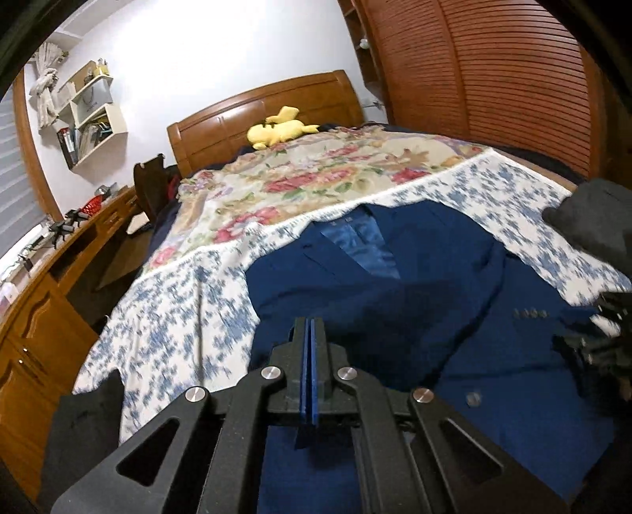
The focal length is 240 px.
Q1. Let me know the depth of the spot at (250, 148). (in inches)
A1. 56.9

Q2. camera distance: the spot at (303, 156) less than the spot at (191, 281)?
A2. no

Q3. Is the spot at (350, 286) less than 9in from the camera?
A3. no

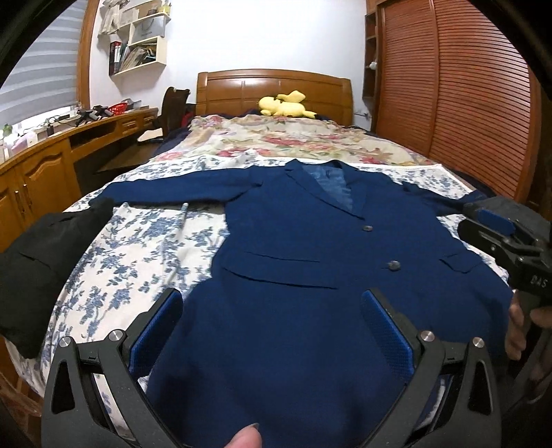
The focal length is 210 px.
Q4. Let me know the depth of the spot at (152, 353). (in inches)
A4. 2.8

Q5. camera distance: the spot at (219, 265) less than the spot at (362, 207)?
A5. yes

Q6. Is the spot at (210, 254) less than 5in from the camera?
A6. no

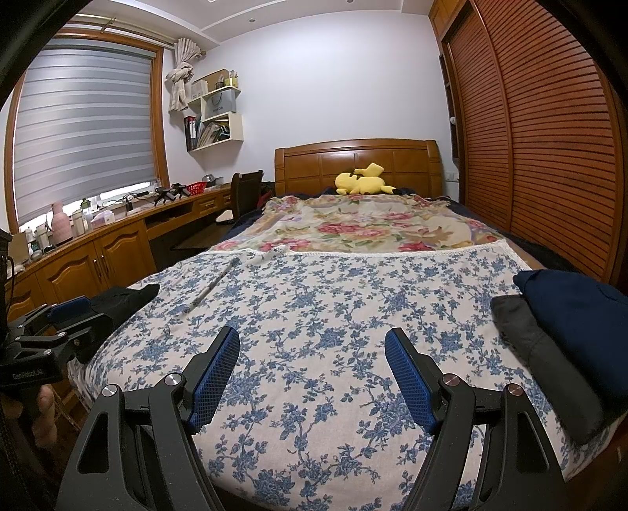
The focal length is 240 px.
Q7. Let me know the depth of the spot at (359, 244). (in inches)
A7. 36.4

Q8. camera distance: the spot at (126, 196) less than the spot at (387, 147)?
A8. yes

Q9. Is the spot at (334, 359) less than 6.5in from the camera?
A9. no

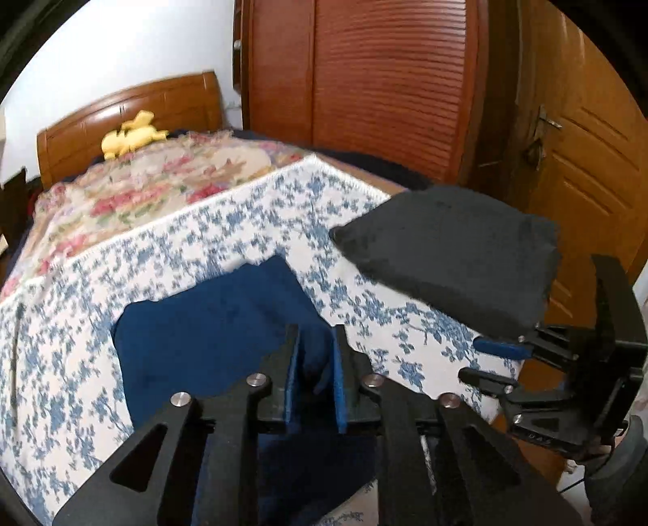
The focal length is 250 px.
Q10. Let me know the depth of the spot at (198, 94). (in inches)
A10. 51.1

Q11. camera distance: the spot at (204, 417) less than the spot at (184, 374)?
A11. yes

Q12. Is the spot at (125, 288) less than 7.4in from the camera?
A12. no

